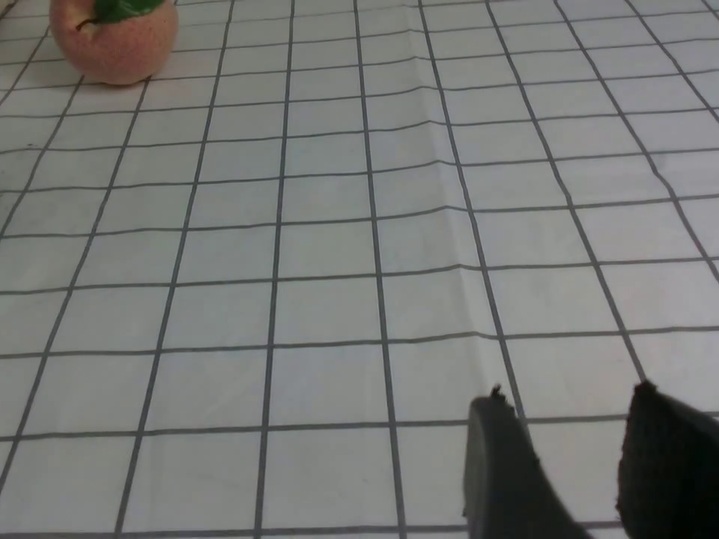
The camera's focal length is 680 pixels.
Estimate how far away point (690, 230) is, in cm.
30.8
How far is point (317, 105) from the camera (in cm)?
41.5
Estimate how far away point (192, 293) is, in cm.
31.1
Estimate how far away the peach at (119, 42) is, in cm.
41.3
